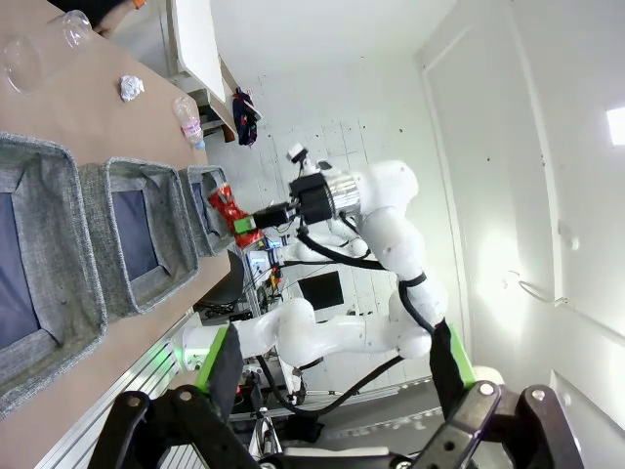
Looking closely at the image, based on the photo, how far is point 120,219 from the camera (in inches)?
21.60

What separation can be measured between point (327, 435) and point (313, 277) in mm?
1845

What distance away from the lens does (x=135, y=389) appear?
2.217 ft

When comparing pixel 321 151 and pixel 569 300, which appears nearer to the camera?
pixel 569 300

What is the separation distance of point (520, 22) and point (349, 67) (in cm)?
200.9

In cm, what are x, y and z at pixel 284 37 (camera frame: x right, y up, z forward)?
(-26.2, 175.1, 272.0)

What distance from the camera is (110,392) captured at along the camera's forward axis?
58.4 centimetres

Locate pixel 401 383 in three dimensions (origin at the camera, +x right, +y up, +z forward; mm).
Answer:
(1024, -1687, 3877)

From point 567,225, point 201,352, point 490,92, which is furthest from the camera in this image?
point 490,92

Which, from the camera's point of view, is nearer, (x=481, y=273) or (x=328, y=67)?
(x=481, y=273)

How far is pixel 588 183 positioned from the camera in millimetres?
1491

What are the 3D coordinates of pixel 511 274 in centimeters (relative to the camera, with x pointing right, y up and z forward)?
(155.7, -26.8, 251.8)

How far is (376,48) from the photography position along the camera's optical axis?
3.090 m

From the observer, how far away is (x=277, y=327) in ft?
3.230

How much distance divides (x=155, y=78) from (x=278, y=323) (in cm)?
74.8

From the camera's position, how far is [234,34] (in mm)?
2558

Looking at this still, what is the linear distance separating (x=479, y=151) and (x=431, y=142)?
82.3 cm

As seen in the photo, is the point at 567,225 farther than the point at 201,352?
Yes

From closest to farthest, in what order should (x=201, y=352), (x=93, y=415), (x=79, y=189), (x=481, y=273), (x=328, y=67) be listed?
(x=79, y=189) < (x=93, y=415) < (x=201, y=352) < (x=481, y=273) < (x=328, y=67)

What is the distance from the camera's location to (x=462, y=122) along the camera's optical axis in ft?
9.290

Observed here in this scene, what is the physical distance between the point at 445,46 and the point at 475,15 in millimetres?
624

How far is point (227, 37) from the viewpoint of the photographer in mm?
2577

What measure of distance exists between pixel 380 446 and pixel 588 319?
2323mm
